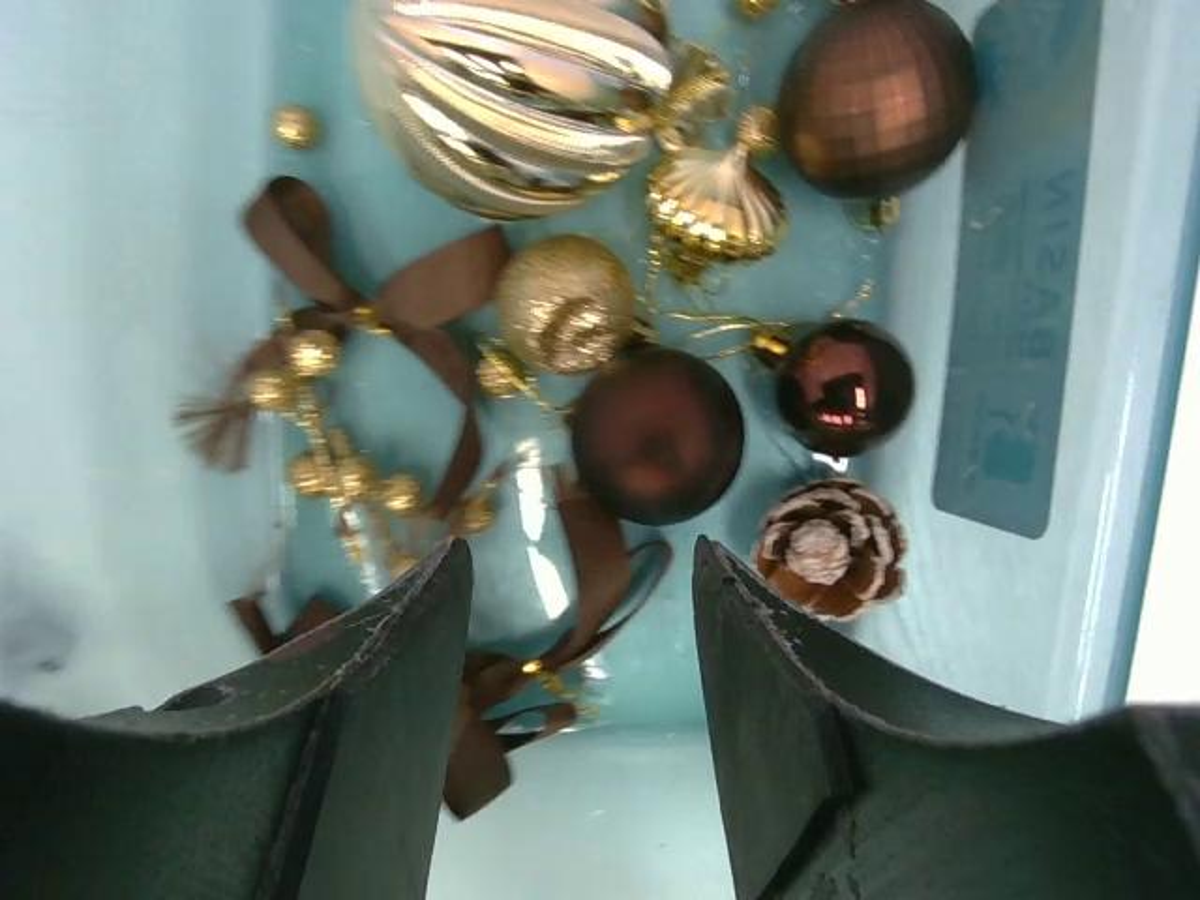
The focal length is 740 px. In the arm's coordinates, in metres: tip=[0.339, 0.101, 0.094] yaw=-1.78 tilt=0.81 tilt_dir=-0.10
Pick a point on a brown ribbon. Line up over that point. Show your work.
Brown ribbon: pixel (447, 282)
Spot straight below the gripper: (607, 516)
Error right in the image ≈ -0.048 m
Error up in the image ≈ 0.066 m
Image right, in the arm's axes = (cos(yaw), sin(yaw)) = (cos(-1.78), sin(-1.78)) = (-0.208, -0.978)
Image up, in the arm's axes = (-sin(yaw), cos(yaw)) = (0.978, -0.208)
Move = error right × image right + error up × image up = -0.048 × (-0.208, -0.978) + 0.066 × (0.978, -0.208) = (0.075, 0.033) m
New position = tip + move = (0.339, 0.101) + (0.075, 0.033) = (0.414, 0.134) m
Distance to move = √(0.075² + 0.033²) = 0.082 m
Lined up already (within 0.02 m)? 0.082 ≥ 0.02, so no
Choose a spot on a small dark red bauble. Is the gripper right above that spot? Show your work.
Small dark red bauble: pixel (657, 422)
Spot straight below the gripper: (607, 516)
Error right in the image ≈ 0.014 m
Error up in the image ≈ 0.026 m
Image right, in the arm's axes = (cos(yaw), sin(yaw)) = (cos(-1.78), sin(-1.78)) = (-0.208, -0.978)
Image up, in the arm's axes = (-sin(yaw), cos(yaw)) = (0.978, -0.208)
Move = error right × image right + error up × image up = 0.014 × (-0.208, -0.978) + 0.026 × (0.978, -0.208) = (0.023, -0.019) m
New position = tip + move = (0.339, 0.101) + (0.023, -0.019) = (0.362, 0.082) m
Distance to move = √(0.023² + (-0.019)²) = 0.030 m
Lined up (within 0.02 m)? 0.030 ≥ 0.02, so no
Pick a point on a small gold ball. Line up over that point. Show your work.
Small gold ball: pixel (293, 122)
Spot straight below the gripper: (607, 516)
Error right in the image ≈ -0.097 m
Error up in the image ≈ 0.114 m
Image right, in the arm's axes = (cos(yaw), sin(yaw)) = (cos(-1.78), sin(-1.78)) = (-0.208, -0.978)
Image up, in the arm's axes = (-sin(yaw), cos(yaw)) = (0.978, -0.208)
Move = error right × image right + error up × image up = -0.097 × (-0.208, -0.978) + 0.114 × (0.978, -0.208) = (0.132, 0.071) m
New position = tip + move = (0.339, 0.101) + (0.132, 0.071) = (0.471, 0.172) m
Distance to move = √(0.132² + 0.071²) = 0.150 m
Lined up already (within 0.02 m)? 0.150 ≥ 0.02, so no
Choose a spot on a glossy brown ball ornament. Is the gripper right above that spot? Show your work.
Glossy brown ball ornament: pixel (876, 94)
Spot straight below the gripper: (607, 516)
Error right in the image ≈ 0.064 m
Error up in the image ≈ 0.104 m
Image right, in the arm's axes = (cos(yaw), sin(yaw)) = (cos(-1.78), sin(-1.78)) = (-0.208, -0.978)
Image up, in the arm's axes = (-sin(yaw), cos(yaw)) = (0.978, -0.208)
Move = error right × image right + error up × image up = 0.064 × (-0.208, -0.978) + 0.104 × (0.978, -0.208) = (0.088, -0.084) m
New position = tip + move = (0.339, 0.101) + (0.088, -0.084) = (0.427, 0.017) m
Distance to move = √(0.088² + (-0.084)²) = 0.122 m
Lined up (within 0.02 m)? 0.122 ≥ 0.02, so no
